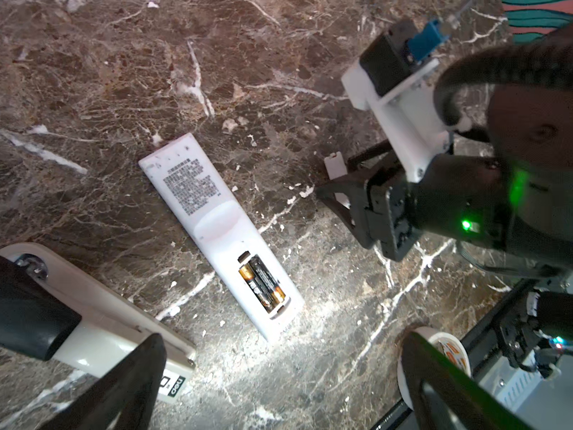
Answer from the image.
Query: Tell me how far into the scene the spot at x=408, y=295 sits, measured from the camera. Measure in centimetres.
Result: 30.7
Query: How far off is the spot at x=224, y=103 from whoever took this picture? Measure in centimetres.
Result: 23.6
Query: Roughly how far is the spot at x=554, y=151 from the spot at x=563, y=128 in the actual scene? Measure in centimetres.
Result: 0.8
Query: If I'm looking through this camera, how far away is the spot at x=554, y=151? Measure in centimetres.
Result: 7.7
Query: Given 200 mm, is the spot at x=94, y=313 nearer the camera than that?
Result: yes
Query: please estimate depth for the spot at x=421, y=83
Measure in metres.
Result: 0.159
